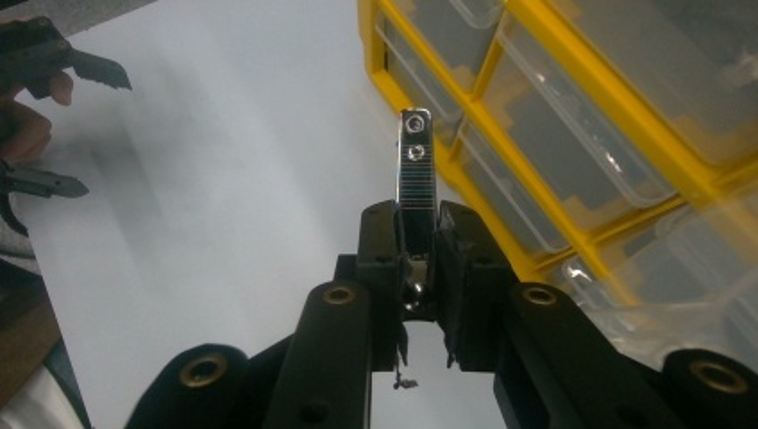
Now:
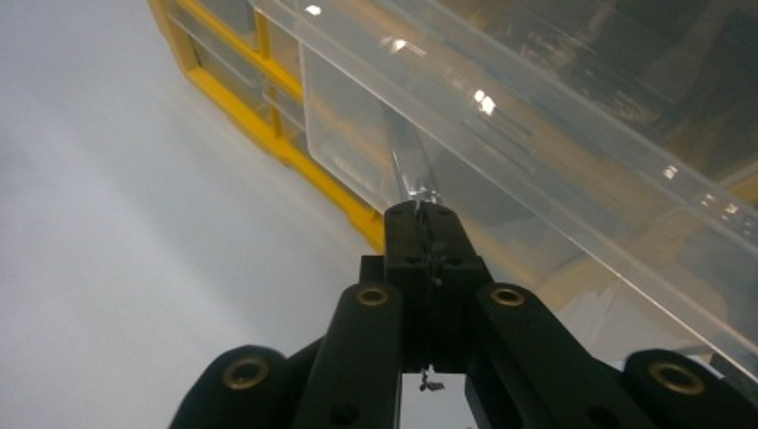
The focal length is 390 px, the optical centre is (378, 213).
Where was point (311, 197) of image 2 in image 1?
hidden
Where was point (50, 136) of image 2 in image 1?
[246, 118]
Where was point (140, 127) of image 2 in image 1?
[319, 121]
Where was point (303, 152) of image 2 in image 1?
[472, 181]
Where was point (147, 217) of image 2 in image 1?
[316, 212]
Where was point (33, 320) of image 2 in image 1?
[219, 286]
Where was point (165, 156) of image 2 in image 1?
[338, 154]
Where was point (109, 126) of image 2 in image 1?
[294, 115]
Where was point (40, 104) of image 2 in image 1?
[241, 85]
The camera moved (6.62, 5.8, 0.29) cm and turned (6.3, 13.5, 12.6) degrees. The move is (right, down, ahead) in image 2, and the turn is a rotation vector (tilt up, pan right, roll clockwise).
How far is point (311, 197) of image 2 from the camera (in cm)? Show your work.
Same point in image 1: hidden, so can't triangulate
Estimated depth ≈ 37.2 cm
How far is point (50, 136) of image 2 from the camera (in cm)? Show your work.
Same point in image 1: (246, 118)
Lens distortion: small
Corrected for the turn = (246, 118) rotated by (-6.3, -13.5, -12.6) degrees = (121, 198)
Disparity in x = 121 - 50 = 71 px
Pixels from centre = 121 - 378 = -257 px
Depth = (focal length × move right - pixels from centre × move ahead) / disparity = (390 × 6.62 - (-257) × 0.29) / 71 = (2581.8 - (-74.53)) / 71 = 2656.33 / 71 = 37.4 cm
